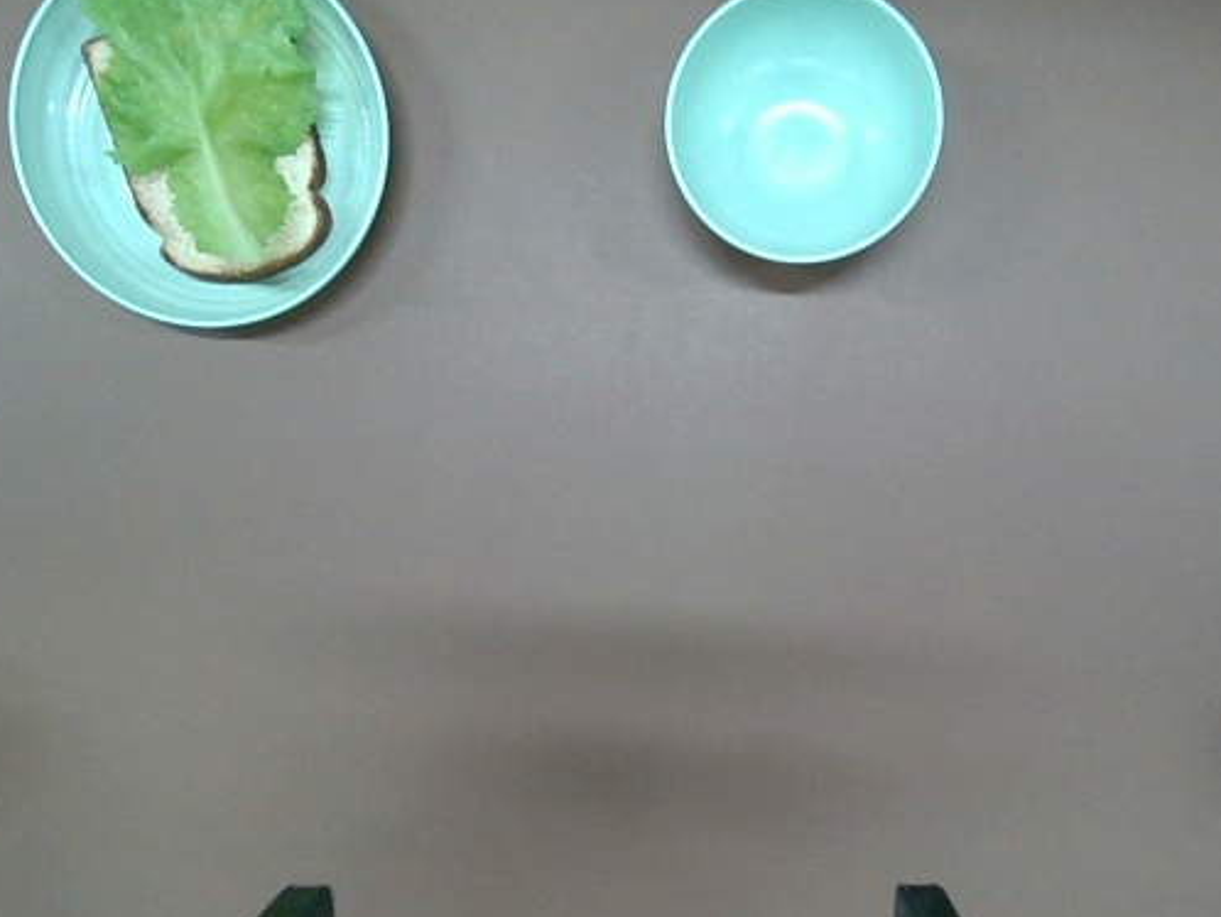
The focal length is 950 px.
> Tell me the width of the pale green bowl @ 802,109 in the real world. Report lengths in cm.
It measures about 13.4 cm.
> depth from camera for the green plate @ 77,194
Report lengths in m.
0.511 m, roughly.
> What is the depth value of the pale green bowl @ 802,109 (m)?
Looks like 0.499 m.
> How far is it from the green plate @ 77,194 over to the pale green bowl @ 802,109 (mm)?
About 394 mm.
